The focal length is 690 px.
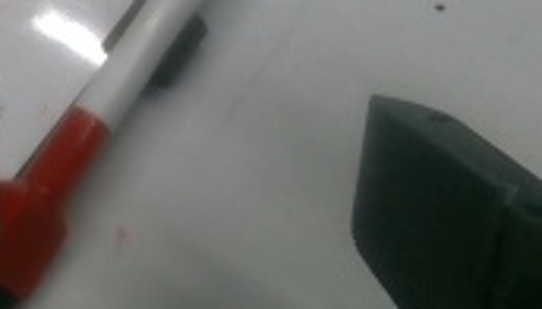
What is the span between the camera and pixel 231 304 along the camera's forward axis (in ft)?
0.449

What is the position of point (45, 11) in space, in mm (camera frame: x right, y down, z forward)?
(-54, -35, 157)

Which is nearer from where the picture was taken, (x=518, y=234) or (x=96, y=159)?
(x=518, y=234)

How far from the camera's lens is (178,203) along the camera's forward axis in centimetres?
14.4

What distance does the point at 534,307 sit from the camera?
0.080 m

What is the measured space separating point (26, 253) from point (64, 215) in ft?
0.043

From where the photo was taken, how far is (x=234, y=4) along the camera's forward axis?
166mm

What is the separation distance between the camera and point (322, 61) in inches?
6.36

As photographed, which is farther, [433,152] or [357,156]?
[357,156]

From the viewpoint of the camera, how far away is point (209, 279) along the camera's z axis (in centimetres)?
13.9

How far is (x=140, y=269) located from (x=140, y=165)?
0.075ft

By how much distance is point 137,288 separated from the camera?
136 mm

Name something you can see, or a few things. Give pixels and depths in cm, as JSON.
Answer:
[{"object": "marker", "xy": [133, 70], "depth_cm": 14.8}]

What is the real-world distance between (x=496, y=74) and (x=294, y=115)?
4.5cm

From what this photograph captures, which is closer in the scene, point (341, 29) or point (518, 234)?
point (518, 234)

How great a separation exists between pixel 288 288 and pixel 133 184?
1.50 inches

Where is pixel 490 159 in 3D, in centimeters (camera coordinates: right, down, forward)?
(2.5, 0.0, 8.7)

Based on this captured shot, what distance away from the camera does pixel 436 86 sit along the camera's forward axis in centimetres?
16.1
